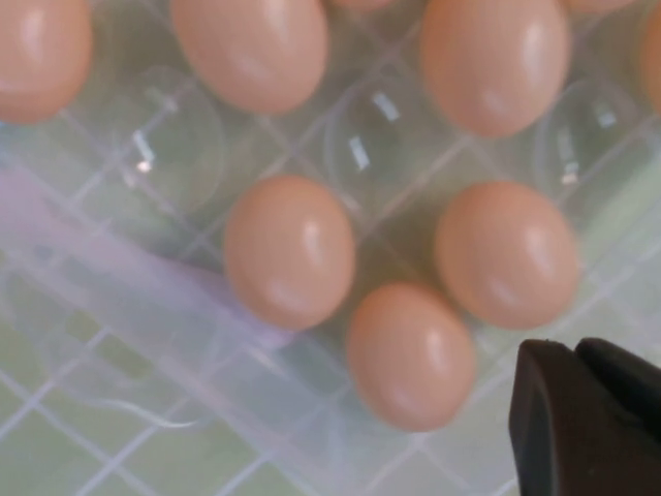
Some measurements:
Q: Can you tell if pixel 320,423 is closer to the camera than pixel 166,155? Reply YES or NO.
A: NO
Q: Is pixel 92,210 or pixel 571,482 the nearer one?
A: pixel 571,482
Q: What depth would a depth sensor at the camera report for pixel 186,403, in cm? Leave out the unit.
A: 26.1
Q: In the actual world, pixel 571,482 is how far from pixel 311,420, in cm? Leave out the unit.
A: 20.4
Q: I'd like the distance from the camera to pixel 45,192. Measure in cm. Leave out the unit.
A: 23.5
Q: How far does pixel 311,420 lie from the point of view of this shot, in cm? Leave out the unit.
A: 26.3
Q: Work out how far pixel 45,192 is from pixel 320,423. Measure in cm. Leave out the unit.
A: 14.1
